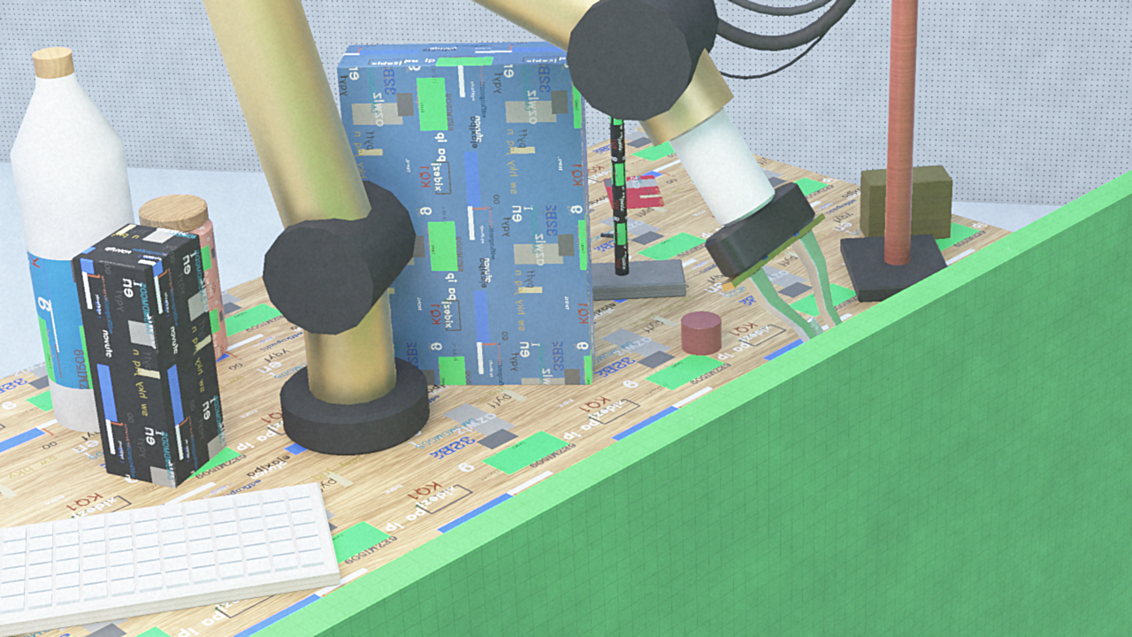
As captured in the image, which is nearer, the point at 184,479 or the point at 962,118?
the point at 184,479

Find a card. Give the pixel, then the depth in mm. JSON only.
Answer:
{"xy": [638, 192], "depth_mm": 2092}

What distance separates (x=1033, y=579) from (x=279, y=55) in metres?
0.67

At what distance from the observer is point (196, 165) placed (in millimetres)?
4708

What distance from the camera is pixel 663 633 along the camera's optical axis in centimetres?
101.0

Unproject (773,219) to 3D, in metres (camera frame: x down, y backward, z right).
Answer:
(-0.073, -1.499, 0.153)

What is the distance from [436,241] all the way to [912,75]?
456 mm

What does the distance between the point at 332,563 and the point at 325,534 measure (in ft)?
0.13

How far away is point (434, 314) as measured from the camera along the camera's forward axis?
169.4cm

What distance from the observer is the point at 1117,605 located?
1371 mm

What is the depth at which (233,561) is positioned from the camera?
1454mm

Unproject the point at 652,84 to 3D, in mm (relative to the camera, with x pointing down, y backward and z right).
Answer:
(-167, -1450, 61)

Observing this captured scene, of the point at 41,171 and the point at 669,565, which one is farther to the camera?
the point at 41,171

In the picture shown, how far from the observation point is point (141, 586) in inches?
56.25

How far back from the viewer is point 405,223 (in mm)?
1621

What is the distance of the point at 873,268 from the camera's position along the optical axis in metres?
1.86

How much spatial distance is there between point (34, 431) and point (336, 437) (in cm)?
26.7

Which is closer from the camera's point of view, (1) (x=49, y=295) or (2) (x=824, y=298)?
(2) (x=824, y=298)

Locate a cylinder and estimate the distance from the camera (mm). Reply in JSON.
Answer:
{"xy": [701, 333], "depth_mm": 1743}
